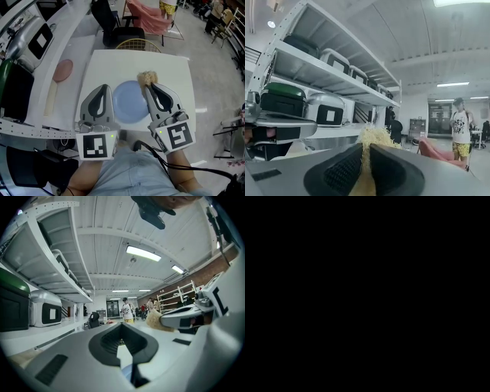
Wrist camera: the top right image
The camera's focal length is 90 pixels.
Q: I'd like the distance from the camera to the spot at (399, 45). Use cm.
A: 206.6 cm
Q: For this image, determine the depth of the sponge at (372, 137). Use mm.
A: 118 mm
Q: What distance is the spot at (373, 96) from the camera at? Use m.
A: 1.164 m
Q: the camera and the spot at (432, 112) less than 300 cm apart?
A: no
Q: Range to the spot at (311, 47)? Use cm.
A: 61.3 cm
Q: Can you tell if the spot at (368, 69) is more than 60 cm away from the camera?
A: yes
